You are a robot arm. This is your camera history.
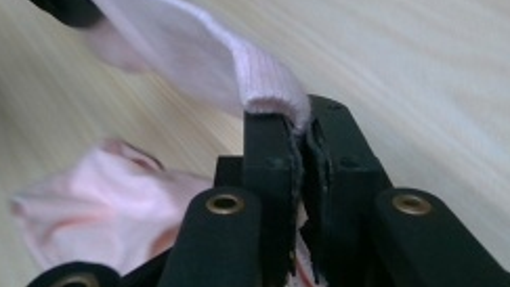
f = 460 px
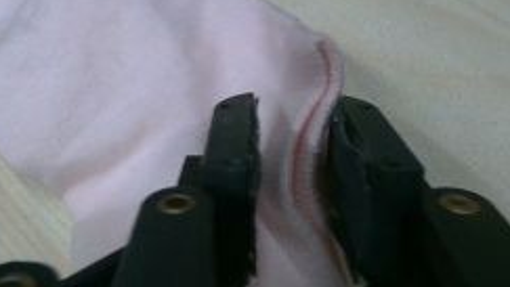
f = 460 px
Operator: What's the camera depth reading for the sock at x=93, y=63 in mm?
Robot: The camera is 110mm from the sock at x=93, y=63.
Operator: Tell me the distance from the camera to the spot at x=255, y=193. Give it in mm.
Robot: Looks like 81mm.
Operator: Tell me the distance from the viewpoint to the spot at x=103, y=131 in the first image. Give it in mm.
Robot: Close to 249mm.
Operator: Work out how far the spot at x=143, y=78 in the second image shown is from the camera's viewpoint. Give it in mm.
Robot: Maybe 106mm.
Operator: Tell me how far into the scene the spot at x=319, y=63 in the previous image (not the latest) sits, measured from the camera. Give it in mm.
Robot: Looks like 227mm.
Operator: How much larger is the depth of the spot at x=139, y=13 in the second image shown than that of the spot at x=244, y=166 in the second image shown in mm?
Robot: Roughly 39mm.
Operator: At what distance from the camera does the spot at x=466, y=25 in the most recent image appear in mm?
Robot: Approximately 120mm.
